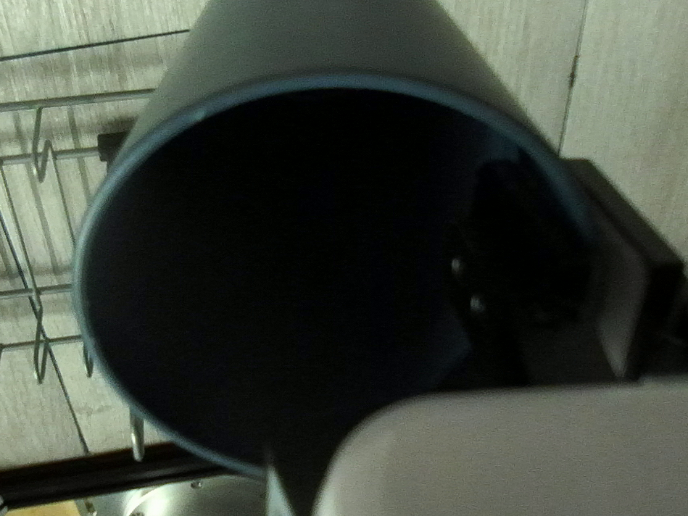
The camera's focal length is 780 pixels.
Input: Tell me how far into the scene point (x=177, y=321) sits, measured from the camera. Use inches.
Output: 6.1 in.
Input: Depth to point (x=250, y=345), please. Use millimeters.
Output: 163 mm.
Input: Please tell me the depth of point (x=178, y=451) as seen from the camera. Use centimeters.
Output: 57.4 cm.
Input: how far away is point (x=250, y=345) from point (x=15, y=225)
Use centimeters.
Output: 28.5 cm.
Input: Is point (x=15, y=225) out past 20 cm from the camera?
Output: Yep.
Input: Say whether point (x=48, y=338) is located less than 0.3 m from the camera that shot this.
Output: Nope.
